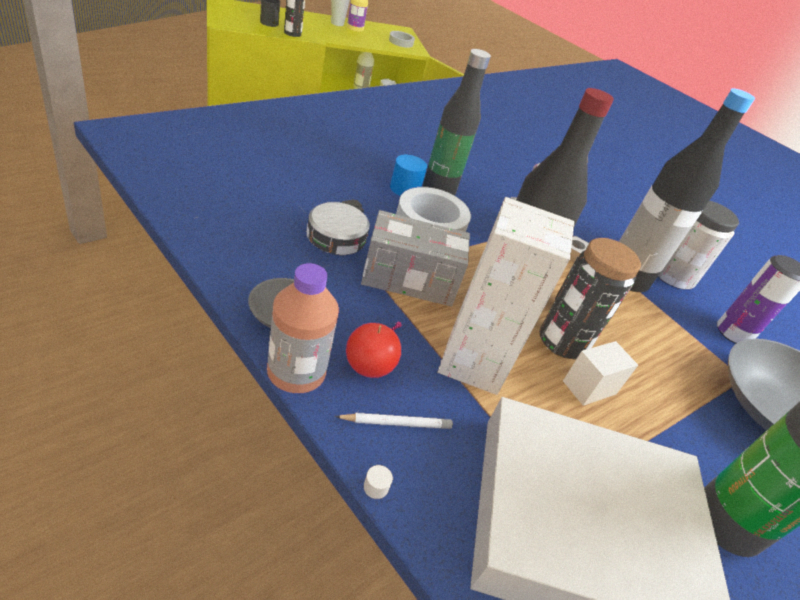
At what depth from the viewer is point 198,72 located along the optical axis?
3.203 metres

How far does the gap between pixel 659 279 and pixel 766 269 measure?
166mm

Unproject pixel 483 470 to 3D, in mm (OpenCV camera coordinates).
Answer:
(85, 174, 584)

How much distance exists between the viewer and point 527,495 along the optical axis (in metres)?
0.522

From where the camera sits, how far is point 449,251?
28.43 inches

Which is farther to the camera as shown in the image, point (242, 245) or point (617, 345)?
point (242, 245)

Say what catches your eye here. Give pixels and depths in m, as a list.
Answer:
- bottle (457, 128): 0.882 m
- can (337, 228): 0.778 m

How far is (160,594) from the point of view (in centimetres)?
127.5

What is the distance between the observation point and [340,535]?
1.461m

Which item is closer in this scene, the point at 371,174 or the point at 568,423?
the point at 568,423

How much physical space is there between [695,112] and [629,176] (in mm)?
597

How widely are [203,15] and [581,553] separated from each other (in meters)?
4.230

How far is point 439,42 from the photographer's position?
177.13 inches

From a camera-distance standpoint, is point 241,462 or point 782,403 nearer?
point 782,403

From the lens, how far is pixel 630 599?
18.54 inches

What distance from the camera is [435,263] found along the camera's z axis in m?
0.716

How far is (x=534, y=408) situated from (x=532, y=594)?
7.17 inches

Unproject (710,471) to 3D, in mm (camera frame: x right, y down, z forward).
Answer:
(354, 195, 653)
